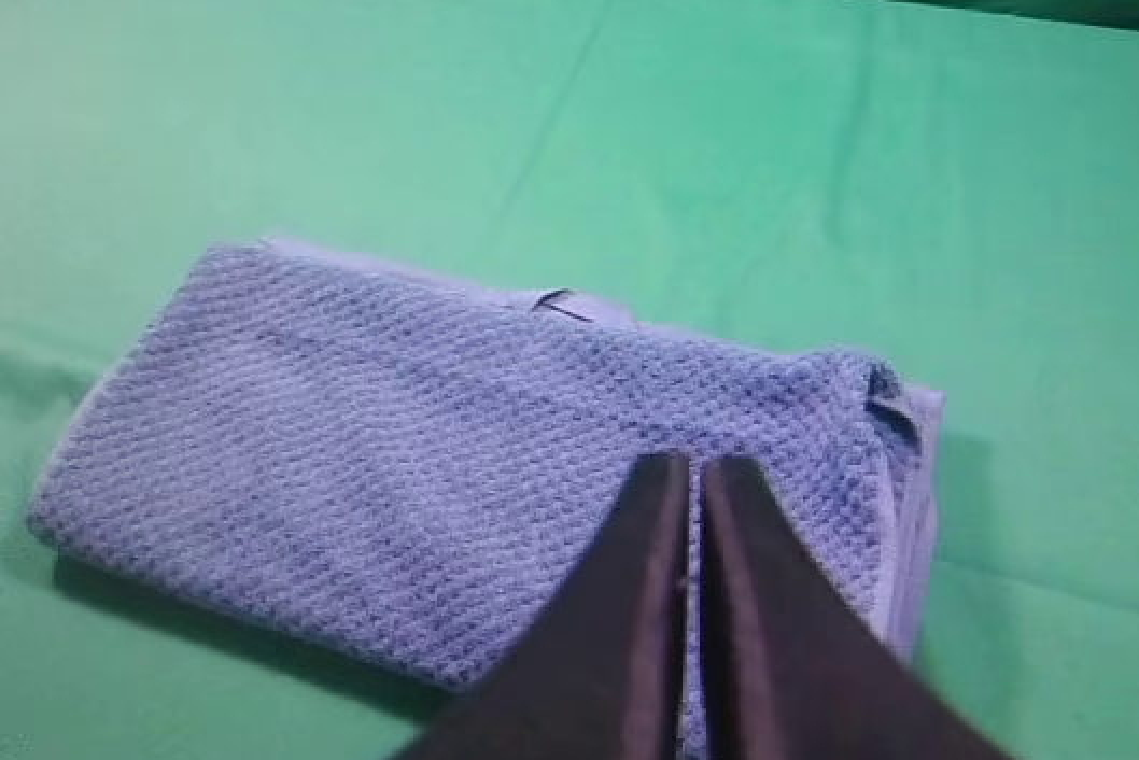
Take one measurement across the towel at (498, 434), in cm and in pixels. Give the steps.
True size ≈ 20.0 cm
Opposite edges: (449, 688), (526, 292)
Size in the image = √((526 − 449)² + (688 − 292)²) = 403 px
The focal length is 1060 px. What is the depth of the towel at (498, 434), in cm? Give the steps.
Distance = focal length × true size / size in the image = 1060 × 20.0 / 403 = 52.6 cm
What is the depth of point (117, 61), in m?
0.738
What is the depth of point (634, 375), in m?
0.500
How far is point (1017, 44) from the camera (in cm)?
64.8
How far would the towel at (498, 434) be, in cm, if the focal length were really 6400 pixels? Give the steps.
Distance = focal length × true size / size in the image = 6400 × 20.0 / 403 = 317.6 cm
